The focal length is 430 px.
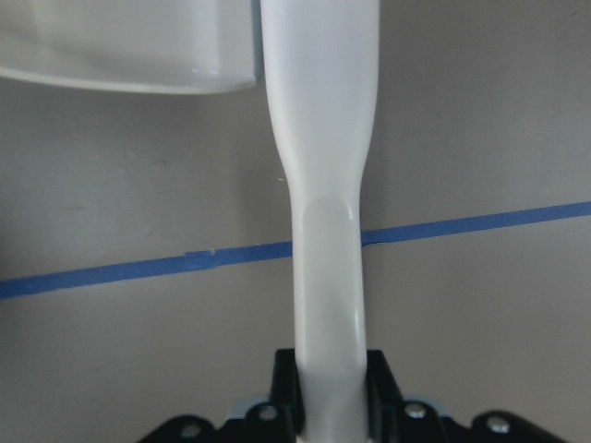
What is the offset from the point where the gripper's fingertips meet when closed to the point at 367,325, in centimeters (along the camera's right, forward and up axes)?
(3.4, 12.5, -1.1)

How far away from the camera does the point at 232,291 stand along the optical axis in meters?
0.261

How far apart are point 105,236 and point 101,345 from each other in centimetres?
6.6

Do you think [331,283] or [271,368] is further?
[271,368]

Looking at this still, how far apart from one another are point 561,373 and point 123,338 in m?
0.322

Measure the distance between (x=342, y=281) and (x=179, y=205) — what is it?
137mm

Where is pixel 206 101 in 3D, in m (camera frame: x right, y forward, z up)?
(-0.052, 0.233, 0.064)

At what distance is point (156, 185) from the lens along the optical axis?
0.237 metres

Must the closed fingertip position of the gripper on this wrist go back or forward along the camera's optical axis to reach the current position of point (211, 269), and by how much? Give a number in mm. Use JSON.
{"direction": "forward", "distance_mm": 95}

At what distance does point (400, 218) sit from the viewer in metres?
0.276

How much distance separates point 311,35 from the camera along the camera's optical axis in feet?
0.441

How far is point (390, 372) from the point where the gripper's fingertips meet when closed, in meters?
0.029

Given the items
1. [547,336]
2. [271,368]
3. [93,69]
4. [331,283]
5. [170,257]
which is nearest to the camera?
[331,283]

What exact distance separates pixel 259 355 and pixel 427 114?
18.5 centimetres

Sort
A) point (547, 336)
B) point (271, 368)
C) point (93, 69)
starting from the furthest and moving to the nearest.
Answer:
point (547, 336) > point (271, 368) > point (93, 69)

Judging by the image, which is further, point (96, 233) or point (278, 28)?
point (96, 233)

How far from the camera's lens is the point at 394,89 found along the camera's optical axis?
10.12 inches

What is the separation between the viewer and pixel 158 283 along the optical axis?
24.9 centimetres

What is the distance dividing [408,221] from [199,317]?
0.479 feet

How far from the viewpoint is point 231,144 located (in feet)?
0.793

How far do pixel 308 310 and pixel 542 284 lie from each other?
0.815 ft

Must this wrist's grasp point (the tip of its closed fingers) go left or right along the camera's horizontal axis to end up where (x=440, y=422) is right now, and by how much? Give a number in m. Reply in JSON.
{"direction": "right", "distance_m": 0.025}

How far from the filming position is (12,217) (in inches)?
8.82

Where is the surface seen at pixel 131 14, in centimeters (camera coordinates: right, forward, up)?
(-8.4, 21.2, 10.2)

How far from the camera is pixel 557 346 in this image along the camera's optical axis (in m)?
0.325

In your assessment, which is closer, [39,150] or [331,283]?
[331,283]

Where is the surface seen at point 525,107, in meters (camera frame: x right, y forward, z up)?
(0.148, 0.280, 0.073)
